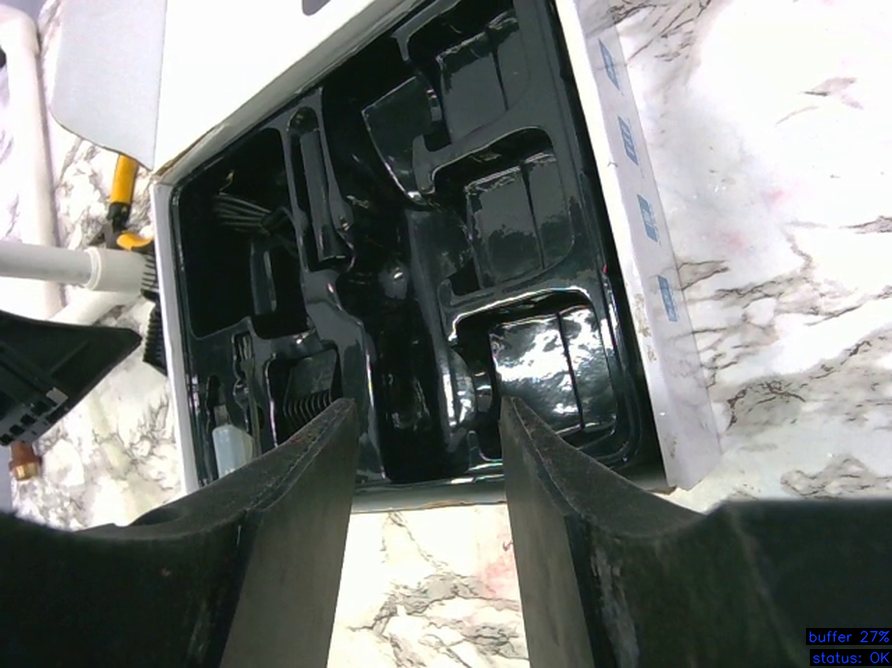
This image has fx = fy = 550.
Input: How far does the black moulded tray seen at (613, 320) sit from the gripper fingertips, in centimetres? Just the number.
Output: 6.8
